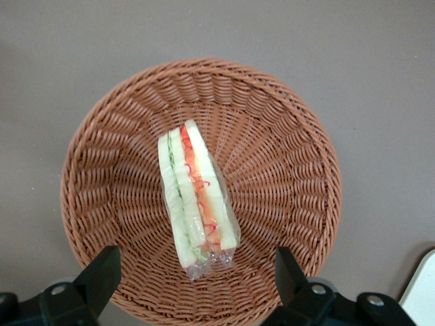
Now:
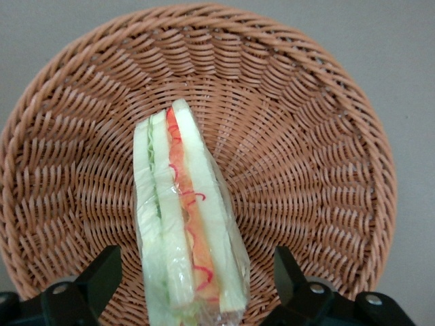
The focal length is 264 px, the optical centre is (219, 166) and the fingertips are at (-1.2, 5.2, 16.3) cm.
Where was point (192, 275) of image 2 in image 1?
[203, 229]
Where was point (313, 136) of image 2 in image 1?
[285, 143]
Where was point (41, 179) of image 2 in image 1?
[91, 178]
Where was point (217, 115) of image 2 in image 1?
[216, 130]
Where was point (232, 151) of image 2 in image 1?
[227, 155]
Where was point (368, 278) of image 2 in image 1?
[325, 243]
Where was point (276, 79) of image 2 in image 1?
[256, 105]
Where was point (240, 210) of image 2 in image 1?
[234, 198]
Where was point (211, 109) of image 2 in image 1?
[211, 125]
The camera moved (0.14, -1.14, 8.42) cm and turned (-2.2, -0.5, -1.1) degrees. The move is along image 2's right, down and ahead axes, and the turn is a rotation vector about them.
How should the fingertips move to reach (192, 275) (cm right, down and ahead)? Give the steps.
Match in image 1: (203, 229)
Lens distortion: small
With the camera's turn undone = (203, 229) rotated by (2.2, 0.5, 1.1) degrees = (204, 218)
Shift in y = 218 - 275 = -57 px
Pixels from centre = 218 - 166 = 52 px
Depth = (focal length · move down - pixels from centre · move ahead) / shift = (264 · (-1.14) - 52 · 8.42) / (-57) = (-300.96 - 437.84) / (-57) = -738.8 / (-57) = 13.0 cm
Right of the camera = (x - centre x) · depth / focal length = (192 - 219) · 13.0 / 264 = -1.3 cm
Down from the camera = (y - centre y) · depth / focal length = (275 - 166) · 13.0 / 264 = 5.4 cm
From the fingertips = (right, down, depth) - fingertips = (-1.3, 5.4, 13.0) - (-1.2, 5.2, 16.3) = (-0.1, 0.2, -3.3) cm
Would the fingertips close on that exact spot? maybe
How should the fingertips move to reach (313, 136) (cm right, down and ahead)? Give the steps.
Match in image 1: (285, 143)
Lens distortion: small
With the camera's turn undone = (285, 143) rotated by (2.2, 0.5, 1.1) degrees = (288, 134)
Shift in x = 288 - 313 = -25 px
Pixels from centre = 288 - 219 = 69 px
Depth = (focal length · move right - pixels from centre · move ahead) / shift = (264 · 0.14 - 69 · 8.42) / (-25) = (36.96 - 580.98) / (-25) = -544.02 / (-25) = 21.8 cm
Right of the camera = (x - centre x) · depth / focal length = (313 - 219) · 21.8 / 264 = 7.8 cm
Down from the camera = (y - centre y) · depth / focal length = (136 - 166) · 21.8 / 264 = -2.5 cm
From the fingertips = (right, down, depth) - fingertips = (7.8, -2.5, 21.8) - (-1.2, 5.2, 16.3) = (9.0, -7.7, 5.5) cm
Would the fingertips close on that exact spot? no
